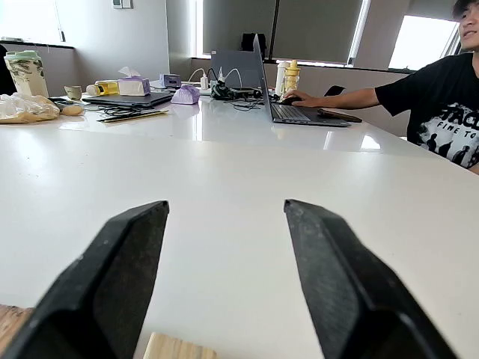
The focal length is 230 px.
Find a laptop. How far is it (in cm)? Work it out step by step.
Position in the image: (147, 101)
Opposite edges: (90, 103), (171, 99)
Size in the image = √((171 - 90)² + (103 - 99)²) = 81 px
Actual size ≈ 27.7 cm
Depth = focal length × actual size / size in the image = 230 × 27.7 / 81 = 78.7 cm
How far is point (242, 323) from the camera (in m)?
0.14
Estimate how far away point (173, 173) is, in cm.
33.0
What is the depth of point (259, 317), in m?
0.15
